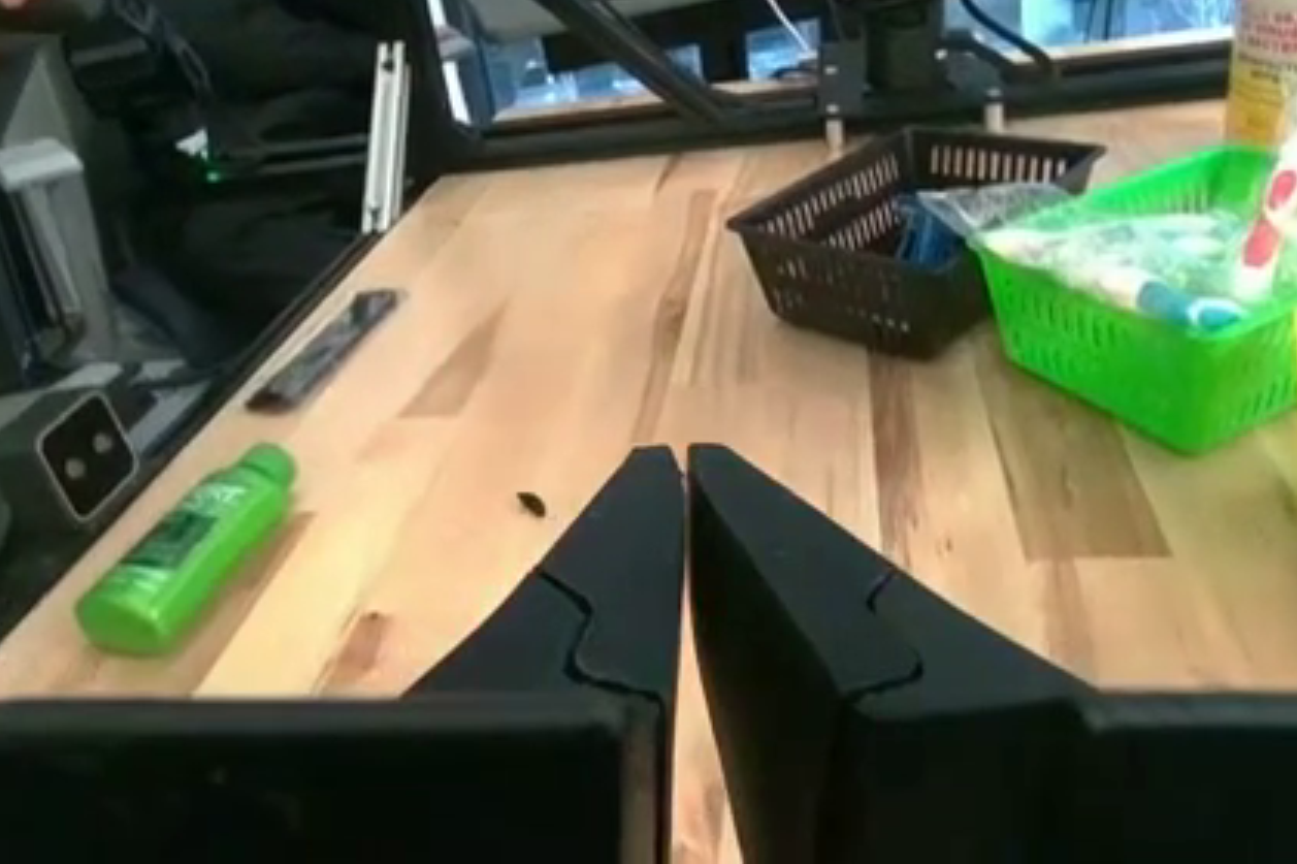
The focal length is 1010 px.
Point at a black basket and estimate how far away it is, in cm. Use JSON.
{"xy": [803, 255], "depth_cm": 45.7}
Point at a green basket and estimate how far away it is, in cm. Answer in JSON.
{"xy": [1187, 385], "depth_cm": 33.6}
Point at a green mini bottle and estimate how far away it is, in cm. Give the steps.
Pixel: (150, 599)
Endpoints: (101, 649), (291, 459)
Apparent size = sqrt((291 - 101)^2 + (649 - 459)^2) = 269 px
Real size: about 9.8 cm
Distance from the camera = focal length * real size / apparent size = 1010 * 9.8 / 269 = 36.8 cm
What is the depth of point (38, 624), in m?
0.373
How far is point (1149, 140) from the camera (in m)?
0.626
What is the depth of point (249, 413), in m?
0.499
